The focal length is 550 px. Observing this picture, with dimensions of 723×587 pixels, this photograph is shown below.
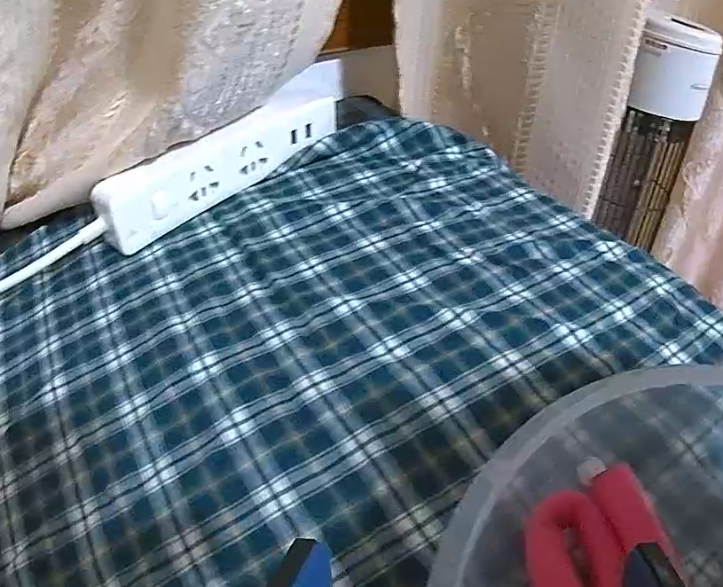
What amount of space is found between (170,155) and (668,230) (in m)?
0.735

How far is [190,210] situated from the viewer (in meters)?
0.348

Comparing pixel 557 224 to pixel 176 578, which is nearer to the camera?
pixel 176 578

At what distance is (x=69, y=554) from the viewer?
0.175m

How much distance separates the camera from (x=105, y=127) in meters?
0.346

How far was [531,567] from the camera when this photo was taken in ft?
0.485

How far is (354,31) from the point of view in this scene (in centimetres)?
46.7

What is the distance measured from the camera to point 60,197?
33.9cm

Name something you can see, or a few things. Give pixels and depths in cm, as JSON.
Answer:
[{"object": "white power strip", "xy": [206, 186], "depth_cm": 35.0}]

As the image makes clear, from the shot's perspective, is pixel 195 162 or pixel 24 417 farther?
pixel 195 162

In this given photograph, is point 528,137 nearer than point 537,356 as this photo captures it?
No

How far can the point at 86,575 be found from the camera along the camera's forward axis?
16.8 centimetres

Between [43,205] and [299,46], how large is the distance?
0.667ft

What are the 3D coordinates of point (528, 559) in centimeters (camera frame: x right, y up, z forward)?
(5.1, -8.3, 15.1)

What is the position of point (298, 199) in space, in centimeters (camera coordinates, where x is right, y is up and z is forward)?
(-4.3, 6.2, 35.8)

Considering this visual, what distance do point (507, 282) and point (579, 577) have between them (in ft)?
0.543

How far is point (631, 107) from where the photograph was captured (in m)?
0.475

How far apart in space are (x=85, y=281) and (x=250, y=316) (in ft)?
0.413
